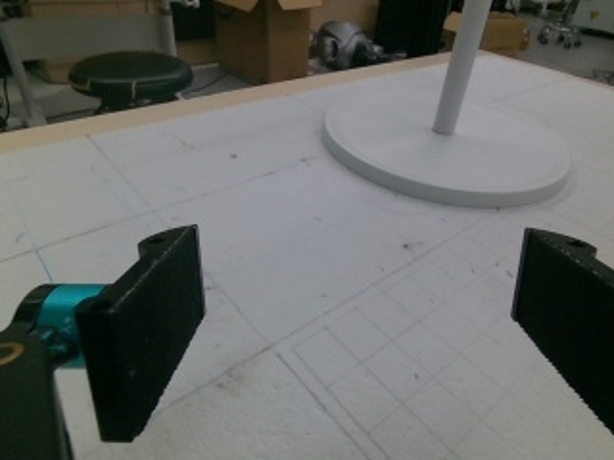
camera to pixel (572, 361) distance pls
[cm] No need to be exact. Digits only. 8
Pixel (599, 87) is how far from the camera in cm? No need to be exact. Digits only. 54
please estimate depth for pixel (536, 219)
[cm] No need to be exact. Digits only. 28
